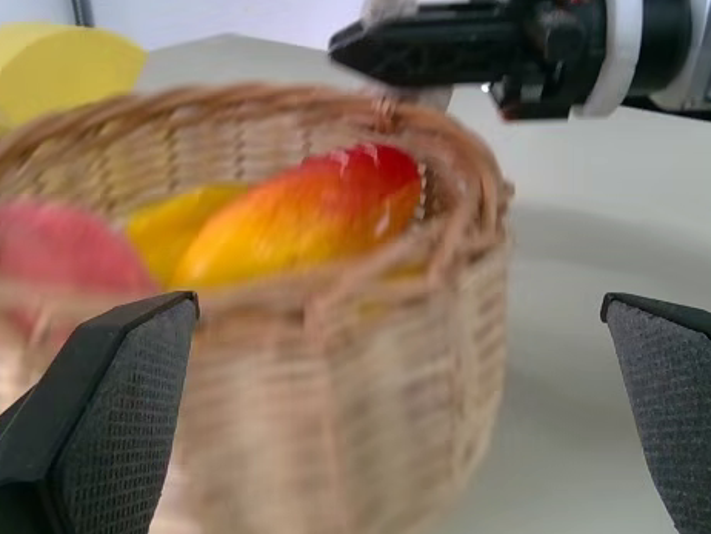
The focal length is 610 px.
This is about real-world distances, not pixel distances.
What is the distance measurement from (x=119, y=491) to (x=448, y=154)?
18.5cm

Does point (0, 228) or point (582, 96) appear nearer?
point (0, 228)

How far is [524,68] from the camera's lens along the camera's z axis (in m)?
0.25

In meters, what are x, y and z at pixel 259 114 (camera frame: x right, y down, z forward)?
(-0.048, -0.076, 0.301)

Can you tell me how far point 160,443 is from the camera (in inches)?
3.37

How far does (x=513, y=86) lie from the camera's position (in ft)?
0.84

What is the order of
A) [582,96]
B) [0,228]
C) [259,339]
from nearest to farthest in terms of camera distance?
[259,339]
[0,228]
[582,96]

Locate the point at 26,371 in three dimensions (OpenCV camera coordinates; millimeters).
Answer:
(-77, 25, 140)

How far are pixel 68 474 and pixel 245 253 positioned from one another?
0.523 feet

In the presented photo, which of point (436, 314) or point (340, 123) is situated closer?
point (436, 314)

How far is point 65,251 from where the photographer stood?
0.19m

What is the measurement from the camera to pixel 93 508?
0.07m

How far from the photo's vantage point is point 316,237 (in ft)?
0.72

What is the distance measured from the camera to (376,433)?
0.530 feet

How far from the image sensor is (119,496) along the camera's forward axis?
0.07 metres

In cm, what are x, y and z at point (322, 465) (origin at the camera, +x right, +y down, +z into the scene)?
(-0.9, 5.2, 15.8)

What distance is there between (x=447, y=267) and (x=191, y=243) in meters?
0.12

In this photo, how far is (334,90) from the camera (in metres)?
0.28

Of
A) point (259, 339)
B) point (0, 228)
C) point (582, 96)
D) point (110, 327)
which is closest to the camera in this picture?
point (110, 327)

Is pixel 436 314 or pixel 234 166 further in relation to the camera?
pixel 234 166

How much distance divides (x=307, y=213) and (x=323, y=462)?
9.7 cm

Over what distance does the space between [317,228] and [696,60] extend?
0.556 feet
